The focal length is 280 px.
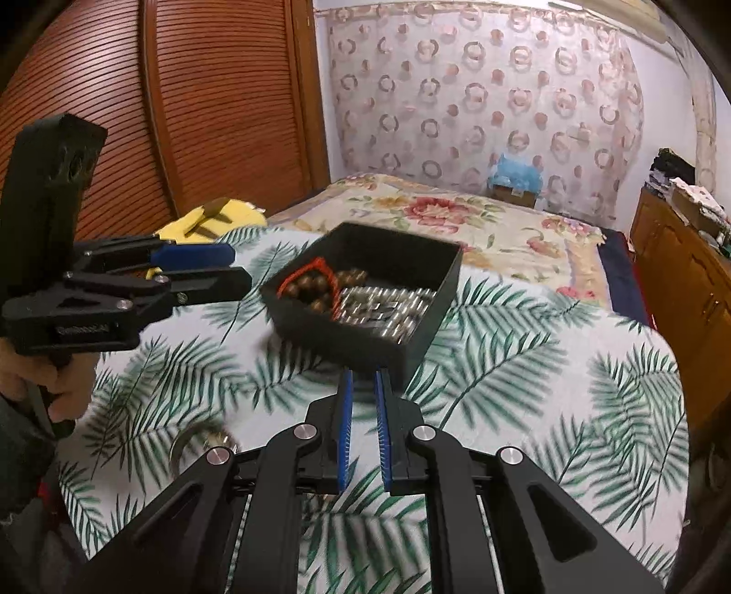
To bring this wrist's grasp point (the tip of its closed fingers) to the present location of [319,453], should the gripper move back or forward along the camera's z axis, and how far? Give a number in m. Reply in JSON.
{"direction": "back", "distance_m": 0.056}

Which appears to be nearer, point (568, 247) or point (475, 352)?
point (475, 352)

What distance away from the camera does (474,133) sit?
1563mm

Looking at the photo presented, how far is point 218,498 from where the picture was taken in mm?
49

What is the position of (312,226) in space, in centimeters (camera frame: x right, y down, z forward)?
(-18.7, -29.6, 97.8)

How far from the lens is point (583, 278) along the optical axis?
0.72 metres

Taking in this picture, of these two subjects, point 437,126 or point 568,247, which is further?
point 437,126

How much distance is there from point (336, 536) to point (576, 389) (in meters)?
0.20

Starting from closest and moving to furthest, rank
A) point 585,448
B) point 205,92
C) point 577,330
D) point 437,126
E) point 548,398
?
point 585,448, point 548,398, point 577,330, point 205,92, point 437,126

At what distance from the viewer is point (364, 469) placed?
156 mm

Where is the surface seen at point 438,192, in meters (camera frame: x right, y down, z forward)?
(0.361, -0.558, 1.246)

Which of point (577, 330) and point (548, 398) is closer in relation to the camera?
point (548, 398)

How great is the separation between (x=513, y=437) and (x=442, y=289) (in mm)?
118

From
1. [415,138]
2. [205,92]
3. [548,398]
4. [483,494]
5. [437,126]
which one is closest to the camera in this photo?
[483,494]

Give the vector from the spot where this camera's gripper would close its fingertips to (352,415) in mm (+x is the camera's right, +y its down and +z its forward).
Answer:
(-9, 38, 58)

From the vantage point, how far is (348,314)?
0.814 feet

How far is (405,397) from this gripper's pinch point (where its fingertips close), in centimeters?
7.5

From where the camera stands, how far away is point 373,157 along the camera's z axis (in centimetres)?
202.5

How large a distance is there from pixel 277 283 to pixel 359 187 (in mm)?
1189

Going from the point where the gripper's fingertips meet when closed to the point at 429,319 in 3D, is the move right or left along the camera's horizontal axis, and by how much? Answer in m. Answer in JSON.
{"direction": "right", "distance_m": 0.044}

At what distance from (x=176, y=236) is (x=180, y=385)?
1.744 ft

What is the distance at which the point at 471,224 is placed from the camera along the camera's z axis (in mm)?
1010

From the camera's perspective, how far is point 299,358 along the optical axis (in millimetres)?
228

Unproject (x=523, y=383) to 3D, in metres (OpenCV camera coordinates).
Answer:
(0.124, 0.058, 0.188)

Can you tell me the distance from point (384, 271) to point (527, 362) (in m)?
0.17

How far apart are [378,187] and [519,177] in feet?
3.41

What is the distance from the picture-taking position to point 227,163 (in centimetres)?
86.8
